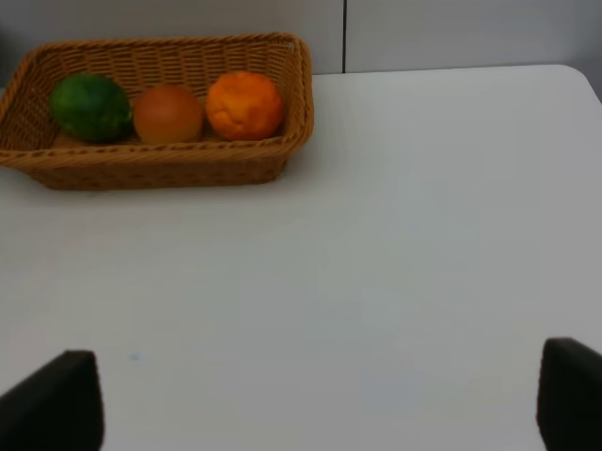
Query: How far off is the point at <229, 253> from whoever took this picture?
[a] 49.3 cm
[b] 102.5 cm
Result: [a] 49.3 cm
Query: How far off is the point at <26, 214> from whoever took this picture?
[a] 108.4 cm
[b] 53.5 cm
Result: [b] 53.5 cm
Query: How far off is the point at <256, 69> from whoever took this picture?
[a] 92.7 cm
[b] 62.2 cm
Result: [b] 62.2 cm
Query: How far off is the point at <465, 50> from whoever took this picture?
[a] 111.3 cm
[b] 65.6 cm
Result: [b] 65.6 cm
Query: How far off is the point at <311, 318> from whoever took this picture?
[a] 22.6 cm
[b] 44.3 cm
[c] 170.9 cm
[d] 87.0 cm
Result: [b] 44.3 cm
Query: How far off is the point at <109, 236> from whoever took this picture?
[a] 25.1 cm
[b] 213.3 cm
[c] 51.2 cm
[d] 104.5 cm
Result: [c] 51.2 cm
